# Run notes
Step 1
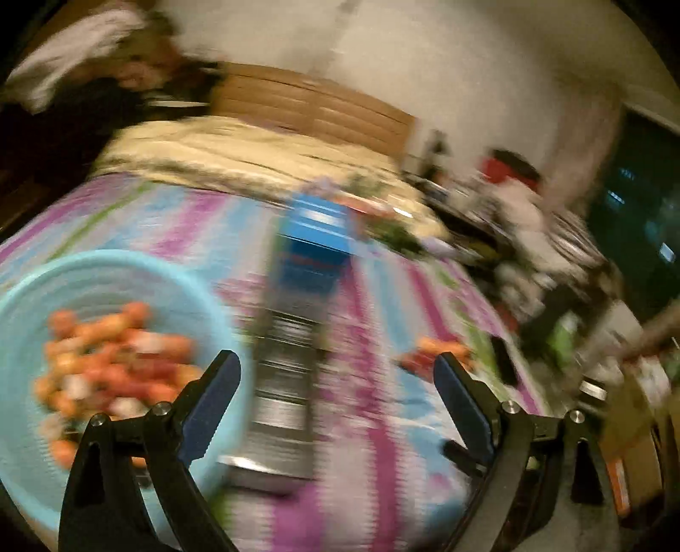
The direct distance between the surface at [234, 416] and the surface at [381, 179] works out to 1039 mm.
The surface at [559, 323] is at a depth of 1050 mm.
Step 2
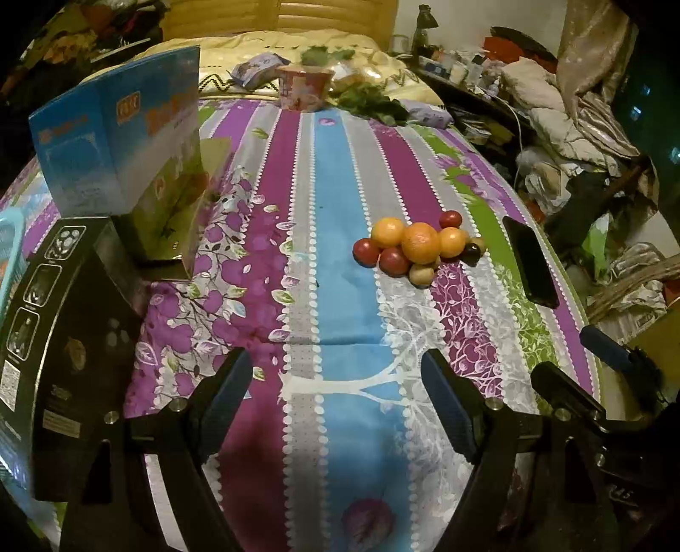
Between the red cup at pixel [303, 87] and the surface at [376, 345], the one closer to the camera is the surface at [376, 345].
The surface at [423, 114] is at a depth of 553 mm.
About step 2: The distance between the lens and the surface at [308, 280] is 239 mm.
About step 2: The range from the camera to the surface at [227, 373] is 90 mm.
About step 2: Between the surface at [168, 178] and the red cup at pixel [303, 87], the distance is 407 mm.
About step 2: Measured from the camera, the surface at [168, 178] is 188 mm away.
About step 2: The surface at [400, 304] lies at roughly 245 mm from the camera.
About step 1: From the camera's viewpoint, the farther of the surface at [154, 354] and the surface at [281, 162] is the surface at [281, 162].
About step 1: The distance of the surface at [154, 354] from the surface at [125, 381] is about 51 mm.
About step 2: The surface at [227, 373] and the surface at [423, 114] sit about 711 mm from each other.
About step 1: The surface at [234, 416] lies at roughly 168 mm from the camera.
